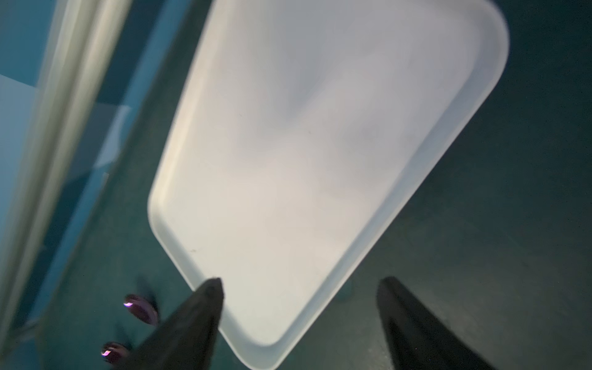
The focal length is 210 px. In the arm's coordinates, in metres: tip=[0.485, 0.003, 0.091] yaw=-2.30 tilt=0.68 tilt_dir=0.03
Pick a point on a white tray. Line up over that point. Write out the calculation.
White tray: at (334, 94)
Spot straight below the gripper: (349, 249)
Offset right in the picture ≈ -0.010 m
Offset up in the picture ≈ 0.112 m
Picture right, in the arm's axes = (cos(yaw), sin(yaw)) = (cos(-2.30), sin(-2.30)) = (-0.666, -0.746)
Picture up, in the arm's axes = (-sin(yaw), cos(yaw)) = (0.746, -0.666)
Move = offset right × picture right + offset up × picture up = -0.010 × (-0.666, -0.746) + 0.112 × (0.746, -0.666) = (0.090, -0.067) m
New position = tip + move = (0.485, 0.003) + (0.090, -0.067) = (0.575, -0.064) m
Length of the move = √(0.090² + (-0.067)²) = 0.112 m
Lined up already (within 0.02 m)? 0.112 ≥ 0.02, so no
